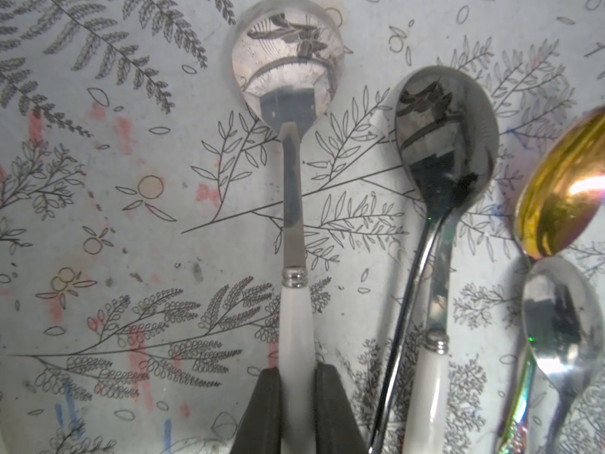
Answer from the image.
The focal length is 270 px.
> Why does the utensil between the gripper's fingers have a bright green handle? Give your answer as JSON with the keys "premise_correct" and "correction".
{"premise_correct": false, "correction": "The handle between the gripper's fingers is white, not bright green."}
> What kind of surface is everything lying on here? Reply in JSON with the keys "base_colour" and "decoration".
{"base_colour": "white or light grey", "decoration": "dark line drawings of leafy sprigs, with some red and blue smudges"}
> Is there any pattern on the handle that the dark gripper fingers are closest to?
No, it's plain
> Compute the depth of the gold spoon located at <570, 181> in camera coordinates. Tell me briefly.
The gold spoon located at <570, 181> sits 9.5 cm from the camera.
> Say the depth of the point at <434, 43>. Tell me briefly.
The depth of the point at <434, 43> is 10.4 cm.
